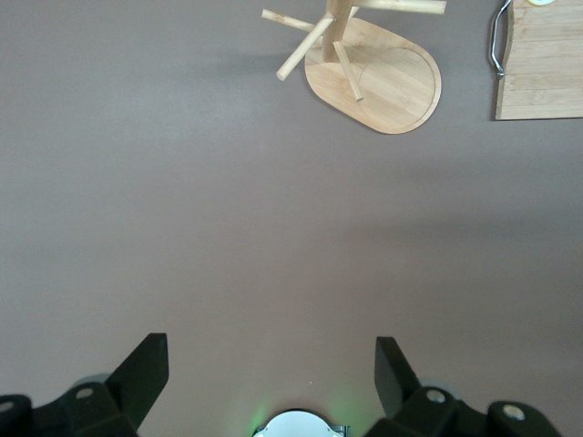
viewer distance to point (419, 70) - 54.0 centimetres
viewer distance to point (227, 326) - 67.5 centimetres
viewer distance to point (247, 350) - 68.6 centimetres
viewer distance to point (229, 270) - 64.6 centimetres
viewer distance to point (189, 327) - 67.9 centimetres
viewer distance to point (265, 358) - 68.9 centimetres
